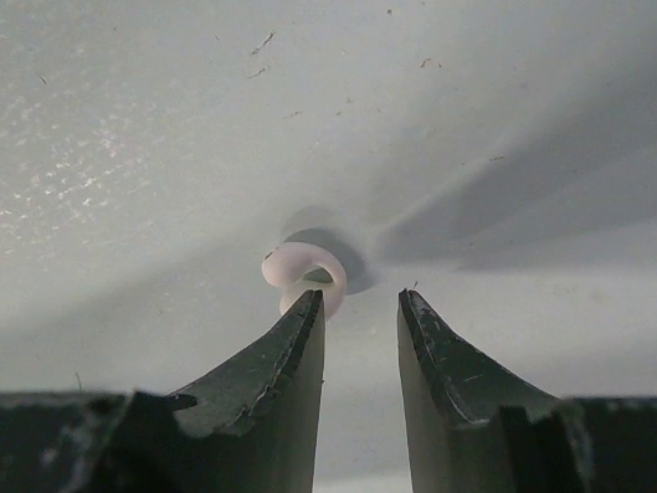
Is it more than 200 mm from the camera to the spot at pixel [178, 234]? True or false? false
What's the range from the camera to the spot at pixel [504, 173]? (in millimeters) 134 mm
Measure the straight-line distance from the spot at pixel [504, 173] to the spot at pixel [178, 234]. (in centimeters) 9.8 cm
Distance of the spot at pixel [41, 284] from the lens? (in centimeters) 19.4 cm
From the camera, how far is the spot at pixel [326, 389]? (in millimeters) 206 mm
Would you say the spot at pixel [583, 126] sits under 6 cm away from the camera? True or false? false
